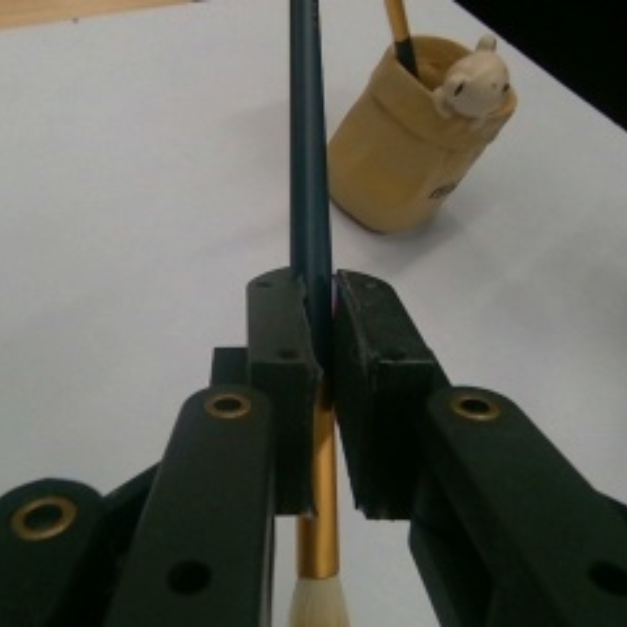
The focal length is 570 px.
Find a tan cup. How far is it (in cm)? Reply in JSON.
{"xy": [403, 150], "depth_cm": 27.2}
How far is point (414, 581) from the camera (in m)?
0.20
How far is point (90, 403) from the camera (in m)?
0.20
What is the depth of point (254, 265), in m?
0.27
